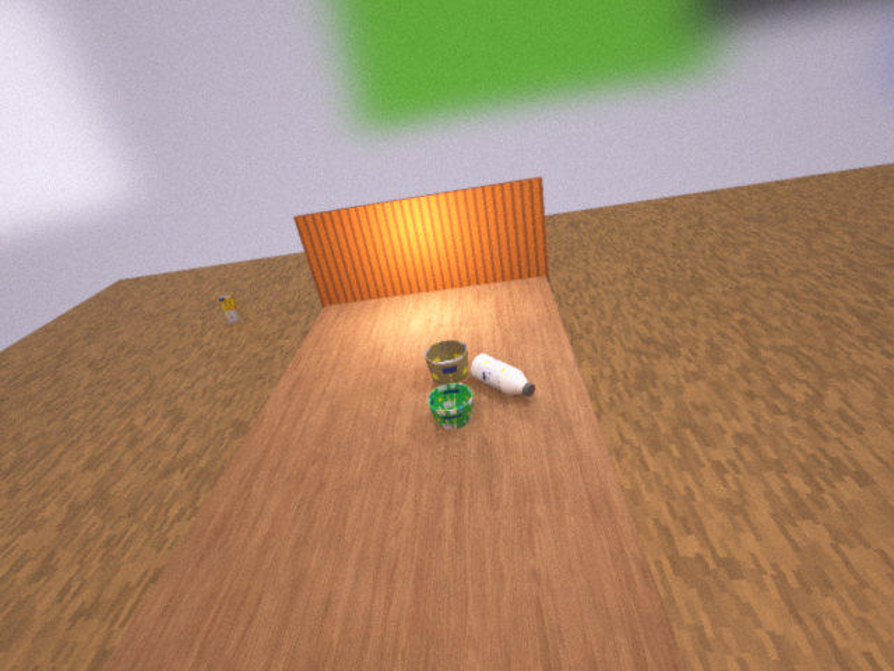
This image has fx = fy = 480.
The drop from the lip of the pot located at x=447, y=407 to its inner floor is 56 mm.
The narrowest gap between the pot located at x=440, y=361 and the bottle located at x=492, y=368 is 22 mm.
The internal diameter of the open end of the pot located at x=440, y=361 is 103 mm.
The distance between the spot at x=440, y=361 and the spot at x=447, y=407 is 186 mm.
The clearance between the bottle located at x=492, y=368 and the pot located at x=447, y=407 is 72 mm.
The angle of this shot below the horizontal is 28 degrees.
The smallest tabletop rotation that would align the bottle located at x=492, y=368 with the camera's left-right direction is 51 degrees.
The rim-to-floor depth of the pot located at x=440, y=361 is 64 mm.
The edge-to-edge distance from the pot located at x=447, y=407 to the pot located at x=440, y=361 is 75 mm.
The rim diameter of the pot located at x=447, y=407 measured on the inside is 96 mm.
